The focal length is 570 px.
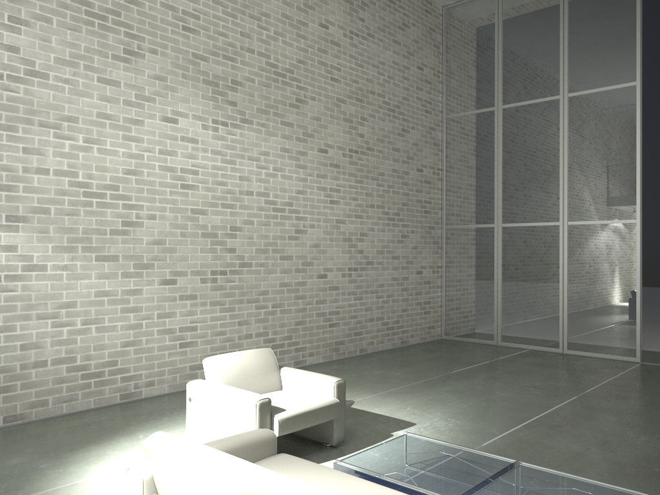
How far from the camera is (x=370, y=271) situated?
8.76m

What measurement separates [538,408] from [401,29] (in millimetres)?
6426

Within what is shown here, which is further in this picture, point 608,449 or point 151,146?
point 151,146

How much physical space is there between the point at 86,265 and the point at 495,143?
6.85 m

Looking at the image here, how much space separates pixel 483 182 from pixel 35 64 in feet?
23.1

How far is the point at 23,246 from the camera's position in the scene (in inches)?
200

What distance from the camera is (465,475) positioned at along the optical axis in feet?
10.7

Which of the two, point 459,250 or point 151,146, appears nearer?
point 151,146

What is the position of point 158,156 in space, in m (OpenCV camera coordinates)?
(-1.82, -0.96, 6.08)

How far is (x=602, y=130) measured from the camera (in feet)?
27.8

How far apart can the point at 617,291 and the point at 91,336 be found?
278 inches

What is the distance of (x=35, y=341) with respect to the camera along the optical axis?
515cm

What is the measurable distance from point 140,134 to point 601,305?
22.3 ft

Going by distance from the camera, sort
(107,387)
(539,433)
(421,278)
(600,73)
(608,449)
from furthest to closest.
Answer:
(421,278) → (600,73) → (107,387) → (539,433) → (608,449)

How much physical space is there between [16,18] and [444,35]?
7357 millimetres

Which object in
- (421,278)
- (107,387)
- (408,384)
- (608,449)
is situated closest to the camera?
(608,449)

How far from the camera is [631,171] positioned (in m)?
8.22

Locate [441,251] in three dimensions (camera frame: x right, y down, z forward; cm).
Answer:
(200, 8, 1028)

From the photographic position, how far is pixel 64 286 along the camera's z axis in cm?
534

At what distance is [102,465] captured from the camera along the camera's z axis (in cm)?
408

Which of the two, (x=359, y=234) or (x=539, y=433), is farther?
(x=359, y=234)

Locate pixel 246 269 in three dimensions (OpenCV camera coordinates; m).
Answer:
(-1.02, 0.26, 6.96)

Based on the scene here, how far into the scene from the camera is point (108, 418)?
17.2 feet
